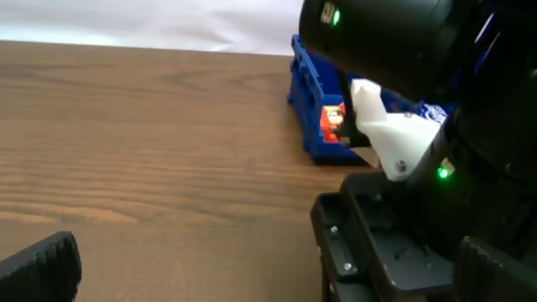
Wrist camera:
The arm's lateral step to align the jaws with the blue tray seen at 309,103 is 1.3in right.
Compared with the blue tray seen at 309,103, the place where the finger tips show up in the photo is lower.
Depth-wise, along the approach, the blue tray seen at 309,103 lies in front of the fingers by 11.6in.
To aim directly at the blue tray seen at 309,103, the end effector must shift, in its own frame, down.
